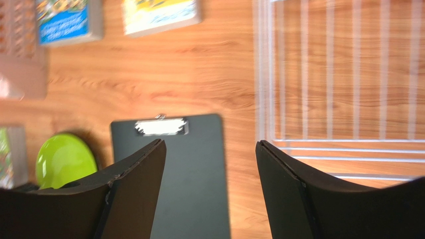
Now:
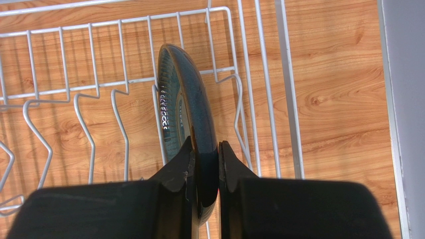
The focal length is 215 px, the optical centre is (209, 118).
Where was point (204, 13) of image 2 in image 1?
out of view
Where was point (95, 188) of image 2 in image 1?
on the gripper
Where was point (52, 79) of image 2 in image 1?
out of view
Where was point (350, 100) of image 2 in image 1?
out of view
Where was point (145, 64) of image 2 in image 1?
out of view
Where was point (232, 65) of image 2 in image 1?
out of view
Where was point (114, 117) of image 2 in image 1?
out of view
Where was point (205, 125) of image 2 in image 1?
moved
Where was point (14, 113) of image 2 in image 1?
out of view
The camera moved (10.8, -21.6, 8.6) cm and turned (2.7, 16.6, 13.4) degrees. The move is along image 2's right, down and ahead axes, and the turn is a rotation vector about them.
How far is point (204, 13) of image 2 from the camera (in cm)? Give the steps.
In image 1: out of view, so can't triangulate
Estimated depth ≈ 23.5 cm
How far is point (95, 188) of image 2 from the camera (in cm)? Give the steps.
In image 1: it moves with the camera, so can't triangulate
Estimated depth ≈ 3.4 cm
